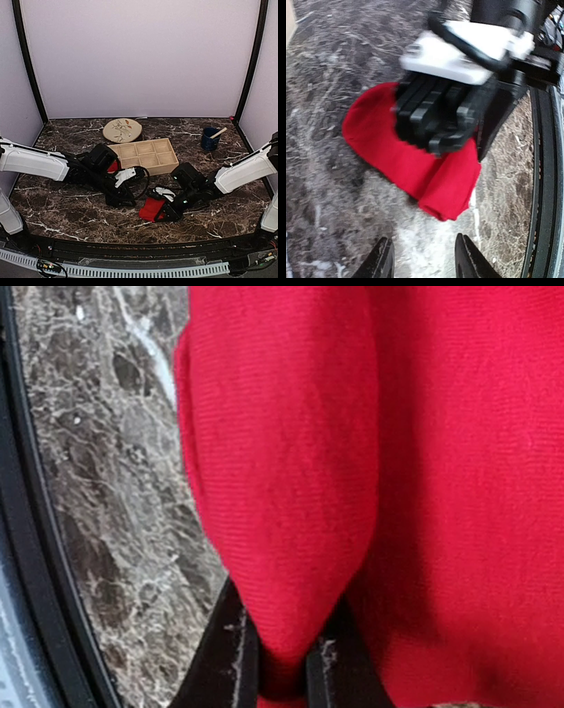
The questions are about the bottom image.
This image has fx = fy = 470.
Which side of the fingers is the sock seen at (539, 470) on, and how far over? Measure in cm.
right: 3.7
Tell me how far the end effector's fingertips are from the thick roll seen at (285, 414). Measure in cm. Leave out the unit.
3.5
